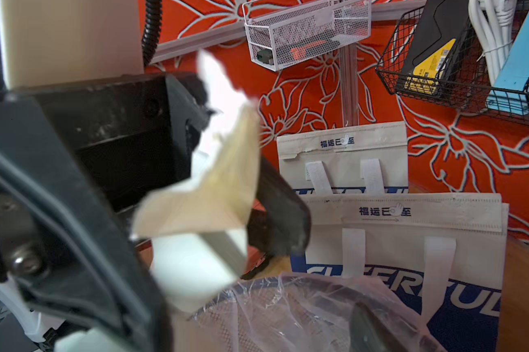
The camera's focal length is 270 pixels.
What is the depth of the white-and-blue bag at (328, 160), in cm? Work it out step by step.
True size ≈ 19.2 cm
Opposite edges: (279, 162), (407, 157)
Size in the image = √((407 - 279)² + (162 - 157)²) = 128 px
Distance from the camera = focal length × true size / size in the image = 270 × 19.2 / 128 = 40.5 cm
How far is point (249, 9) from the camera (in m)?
0.663
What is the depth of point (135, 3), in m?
0.111
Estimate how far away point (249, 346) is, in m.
0.239
